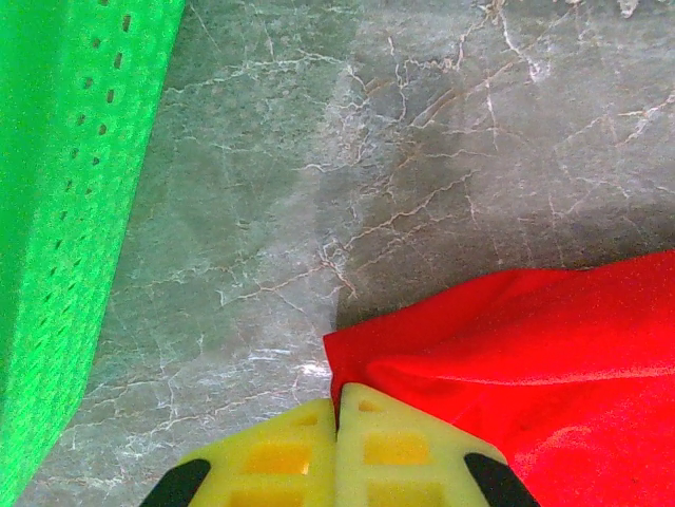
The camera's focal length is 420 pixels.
Question: Estimate, in the real 3D scene, the distance from the spot at x=257, y=439 to the spot at x=193, y=231. Reply in plain English.
Answer: Taking depth into account, the spot at x=257, y=439 and the spot at x=193, y=231 are 9.3 centimetres apart.

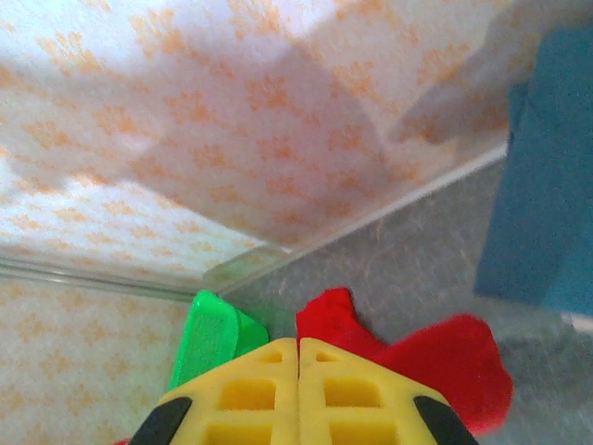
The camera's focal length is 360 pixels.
Question: Estimate, in the real 3D scene, the distance from the spot at x=81, y=302 to the spot at x=462, y=253. Reply in plain English.
Answer: Taking depth into account, the spot at x=81, y=302 and the spot at x=462, y=253 are 83.0 centimetres apart.

